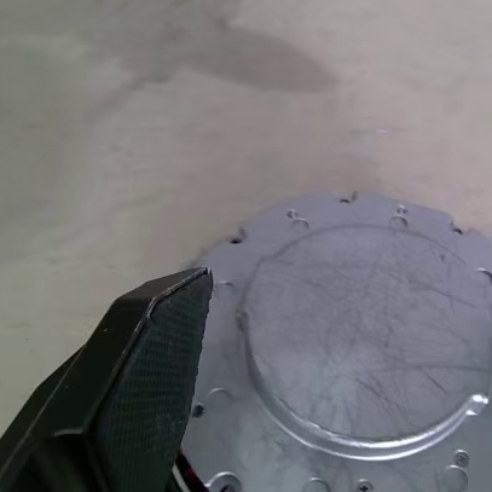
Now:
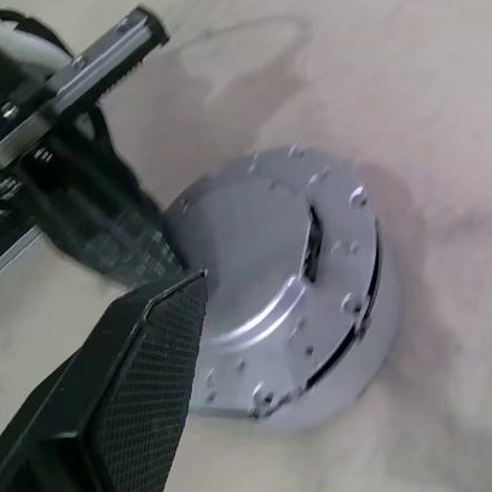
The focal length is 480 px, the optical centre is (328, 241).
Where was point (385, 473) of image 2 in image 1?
out of view
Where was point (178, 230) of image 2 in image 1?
moved
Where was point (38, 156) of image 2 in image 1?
moved
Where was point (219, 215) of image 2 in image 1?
moved
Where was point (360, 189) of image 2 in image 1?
moved
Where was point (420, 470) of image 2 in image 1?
out of view
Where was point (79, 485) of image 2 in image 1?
on the gripper
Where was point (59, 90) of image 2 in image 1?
moved
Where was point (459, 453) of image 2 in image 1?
out of view
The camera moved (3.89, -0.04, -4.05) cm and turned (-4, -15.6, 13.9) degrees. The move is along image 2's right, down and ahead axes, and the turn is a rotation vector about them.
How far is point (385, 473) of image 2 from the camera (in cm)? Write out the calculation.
In image 1: out of view, so can't triangulate
Depth ≈ 14.0 cm
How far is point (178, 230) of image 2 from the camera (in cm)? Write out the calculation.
In image 1: it moved, so can't triangulate
Depth ≈ 15.9 cm
